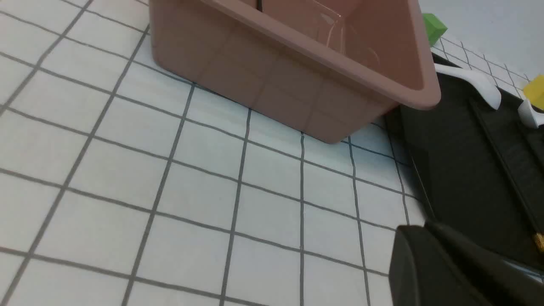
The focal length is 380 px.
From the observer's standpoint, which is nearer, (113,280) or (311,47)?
(113,280)

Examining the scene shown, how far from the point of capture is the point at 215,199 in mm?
246

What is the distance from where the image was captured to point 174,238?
0.218 metres

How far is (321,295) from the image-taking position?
0.237 meters

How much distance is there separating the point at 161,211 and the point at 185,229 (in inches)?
0.69

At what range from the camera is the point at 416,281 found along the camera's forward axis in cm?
9.1

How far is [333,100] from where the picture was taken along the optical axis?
0.279 meters

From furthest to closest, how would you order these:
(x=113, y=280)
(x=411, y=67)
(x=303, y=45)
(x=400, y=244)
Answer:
(x=411, y=67)
(x=303, y=45)
(x=113, y=280)
(x=400, y=244)

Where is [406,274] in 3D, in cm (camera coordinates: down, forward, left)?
(3.1, 10.2, -3.5)

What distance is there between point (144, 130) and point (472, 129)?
1.220 ft

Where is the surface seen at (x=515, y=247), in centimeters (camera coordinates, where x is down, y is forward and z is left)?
(8.0, 34.4, -21.6)

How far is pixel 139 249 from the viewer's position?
8.10 inches

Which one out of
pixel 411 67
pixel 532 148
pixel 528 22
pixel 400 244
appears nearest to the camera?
pixel 400 244

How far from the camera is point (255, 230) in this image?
245mm

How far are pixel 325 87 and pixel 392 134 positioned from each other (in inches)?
5.58

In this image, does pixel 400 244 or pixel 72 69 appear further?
pixel 72 69

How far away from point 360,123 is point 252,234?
121 mm

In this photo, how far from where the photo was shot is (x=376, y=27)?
1.310ft

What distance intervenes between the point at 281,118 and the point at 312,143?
0.034 metres

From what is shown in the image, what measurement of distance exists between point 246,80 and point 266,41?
44 millimetres

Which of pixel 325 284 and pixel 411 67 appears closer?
pixel 325 284

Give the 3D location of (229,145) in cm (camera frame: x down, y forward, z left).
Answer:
(-0.9, 28.0, 3.3)

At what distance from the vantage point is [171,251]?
21.3 centimetres
